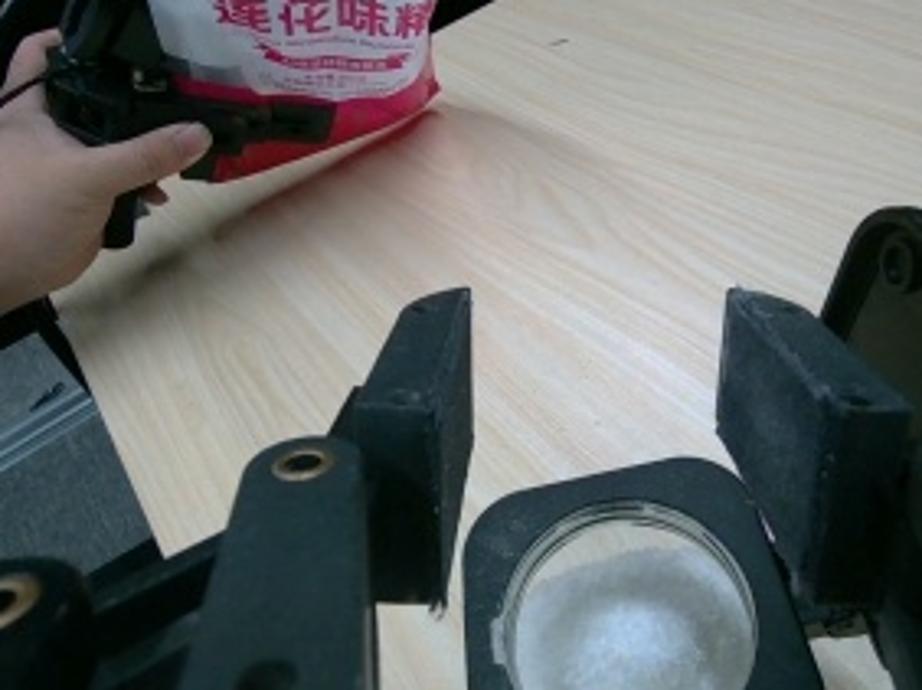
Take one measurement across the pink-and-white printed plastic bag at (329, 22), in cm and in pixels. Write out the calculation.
Actual span ≈ 13.6 cm
Edge pixels: (165, 47), (433, 7)
Apparent span = √((433 - 165)² + (47 - 7)²) = 271 px
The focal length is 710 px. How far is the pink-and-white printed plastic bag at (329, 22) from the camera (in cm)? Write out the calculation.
Depth = focal length × actual span / apparent span = 710 × 13.6 / 271 = 35.6 cm
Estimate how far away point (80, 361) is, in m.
0.384
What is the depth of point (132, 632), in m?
0.062
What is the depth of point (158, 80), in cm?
34.6
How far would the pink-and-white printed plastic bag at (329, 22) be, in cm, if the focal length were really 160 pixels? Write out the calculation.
Depth = focal length × actual span / apparent span = 160 × 13.6 / 271 = 8.0 cm
